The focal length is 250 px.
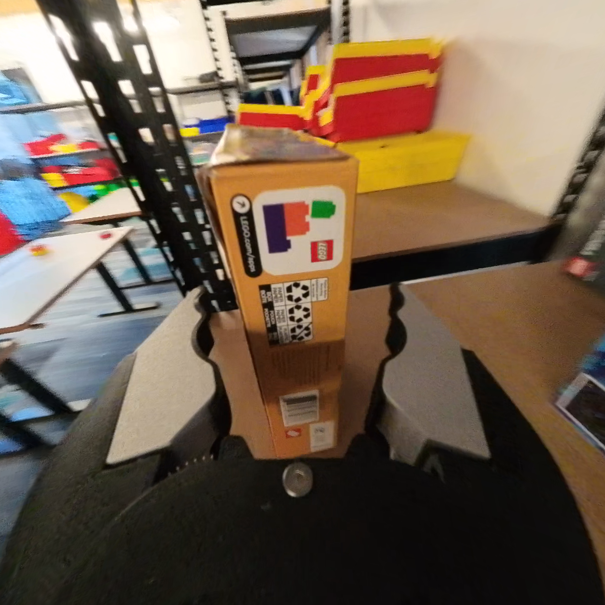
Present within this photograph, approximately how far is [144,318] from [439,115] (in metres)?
2.528

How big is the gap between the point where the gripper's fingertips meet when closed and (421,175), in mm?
690

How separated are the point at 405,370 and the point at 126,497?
7.5 cm

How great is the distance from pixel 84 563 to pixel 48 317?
3500mm

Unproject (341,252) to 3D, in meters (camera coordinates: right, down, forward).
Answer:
(0.014, -0.018, 0.094)

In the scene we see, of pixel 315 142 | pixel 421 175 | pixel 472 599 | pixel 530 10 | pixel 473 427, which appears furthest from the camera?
pixel 421 175

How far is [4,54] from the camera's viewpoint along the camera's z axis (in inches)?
151.30

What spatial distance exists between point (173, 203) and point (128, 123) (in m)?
0.065

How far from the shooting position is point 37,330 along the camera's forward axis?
7.781 feet

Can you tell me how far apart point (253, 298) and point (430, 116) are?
0.911 meters

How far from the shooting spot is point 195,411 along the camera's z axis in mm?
67

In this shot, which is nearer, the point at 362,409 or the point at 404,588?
the point at 404,588

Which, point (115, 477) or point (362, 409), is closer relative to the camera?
point (115, 477)

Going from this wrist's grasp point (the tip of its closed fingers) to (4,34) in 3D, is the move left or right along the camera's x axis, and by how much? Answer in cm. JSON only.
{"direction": "left", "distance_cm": 439.1}

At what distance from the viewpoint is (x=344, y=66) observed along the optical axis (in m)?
0.643

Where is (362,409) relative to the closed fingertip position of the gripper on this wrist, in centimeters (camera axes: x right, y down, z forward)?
(5.2, 10.2, 5.9)

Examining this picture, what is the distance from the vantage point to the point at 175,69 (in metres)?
4.206

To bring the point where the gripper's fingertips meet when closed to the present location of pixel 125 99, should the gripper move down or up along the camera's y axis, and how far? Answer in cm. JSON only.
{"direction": "up", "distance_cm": 14.1}

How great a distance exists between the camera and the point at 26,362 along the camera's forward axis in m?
2.028

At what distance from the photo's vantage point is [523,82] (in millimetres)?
482

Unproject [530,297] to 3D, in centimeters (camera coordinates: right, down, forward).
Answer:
(26.7, -0.6, 29.7)

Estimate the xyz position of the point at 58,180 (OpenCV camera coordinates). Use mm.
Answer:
(-4372, -2185, 4553)

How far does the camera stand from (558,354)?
9.22 inches

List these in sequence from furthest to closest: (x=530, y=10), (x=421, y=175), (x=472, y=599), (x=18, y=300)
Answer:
1. (x=18, y=300)
2. (x=421, y=175)
3. (x=530, y=10)
4. (x=472, y=599)

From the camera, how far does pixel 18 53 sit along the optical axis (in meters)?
3.881

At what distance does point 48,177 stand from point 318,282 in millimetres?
6684
